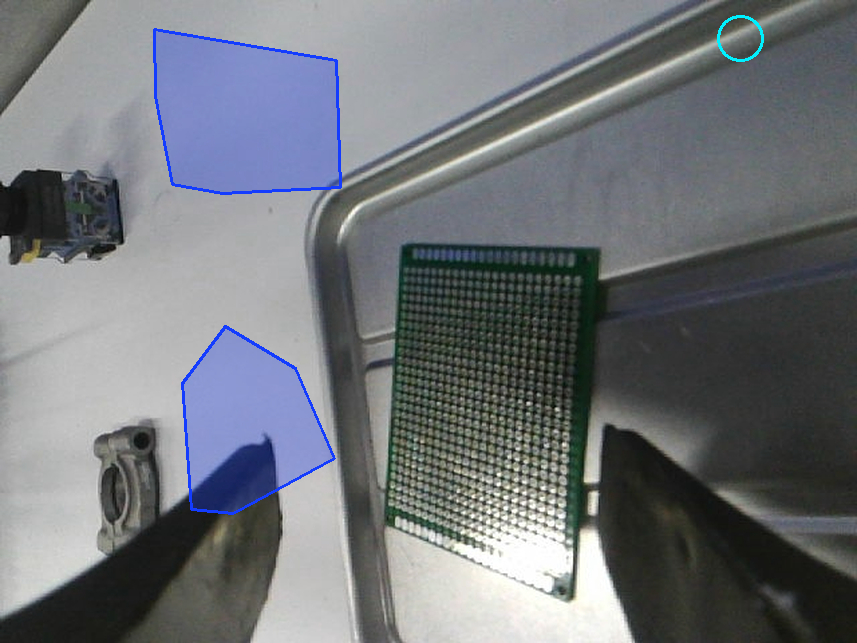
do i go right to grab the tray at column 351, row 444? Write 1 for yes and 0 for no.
0
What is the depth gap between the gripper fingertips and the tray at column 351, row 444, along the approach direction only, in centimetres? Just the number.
6.9
